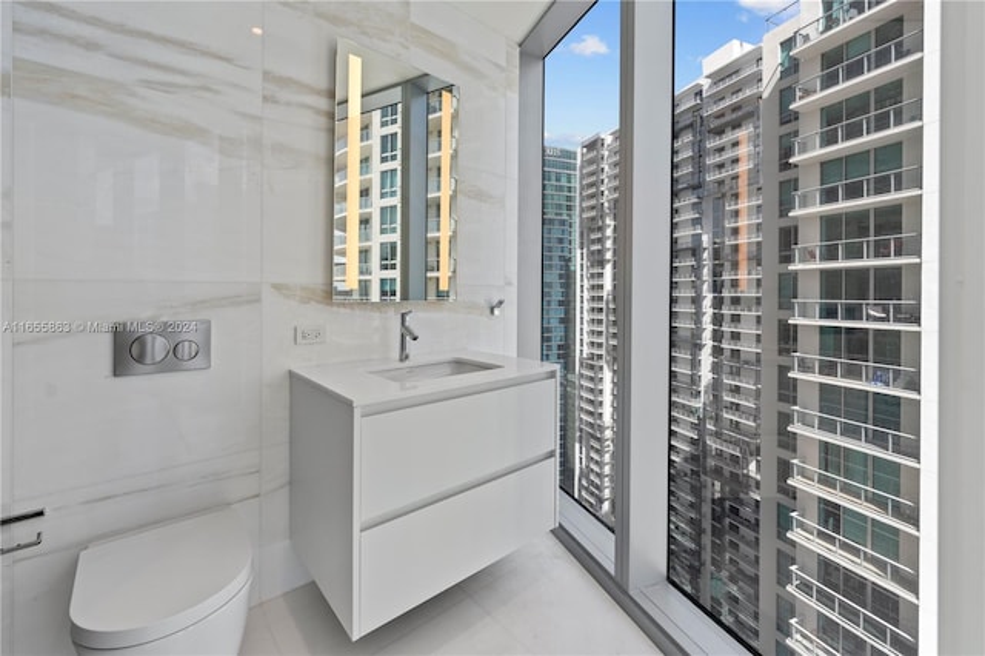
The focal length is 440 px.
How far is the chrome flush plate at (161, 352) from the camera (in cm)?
137.1
